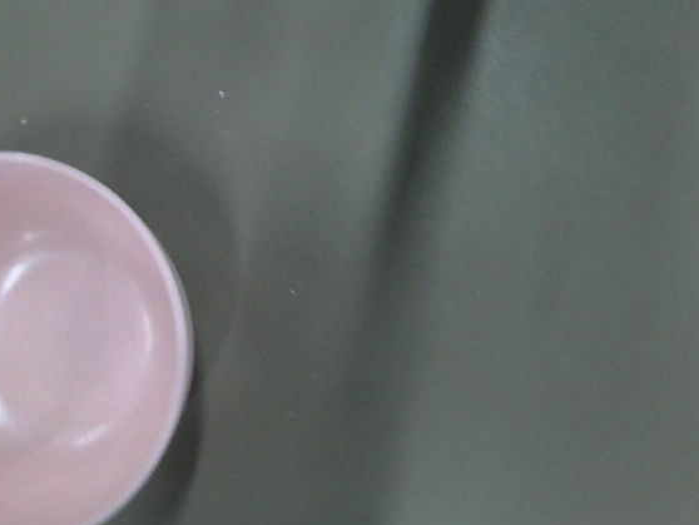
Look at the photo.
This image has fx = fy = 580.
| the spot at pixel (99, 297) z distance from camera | 0.25 meters |
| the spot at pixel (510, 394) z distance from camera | 0.24 meters |
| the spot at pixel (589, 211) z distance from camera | 0.24 meters |
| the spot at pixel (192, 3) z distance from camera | 0.26 meters |
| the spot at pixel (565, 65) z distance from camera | 0.25 meters |
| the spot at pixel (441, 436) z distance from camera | 0.24 meters |
